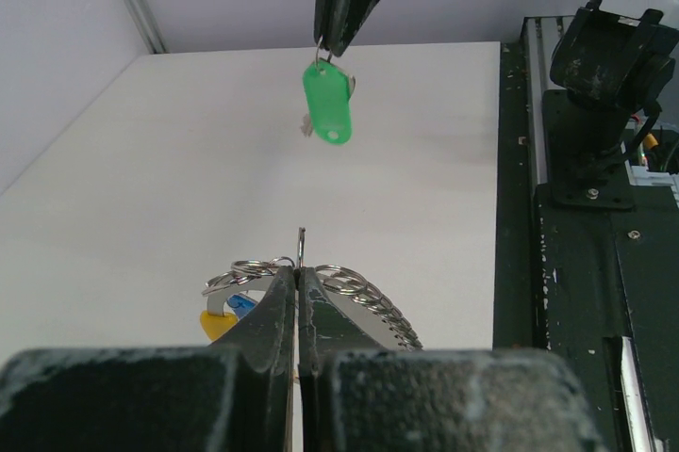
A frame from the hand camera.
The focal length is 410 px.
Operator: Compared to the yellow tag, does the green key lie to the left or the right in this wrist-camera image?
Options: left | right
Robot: right
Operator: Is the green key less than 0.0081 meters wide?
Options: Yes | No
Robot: No
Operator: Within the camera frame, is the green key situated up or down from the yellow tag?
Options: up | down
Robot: up
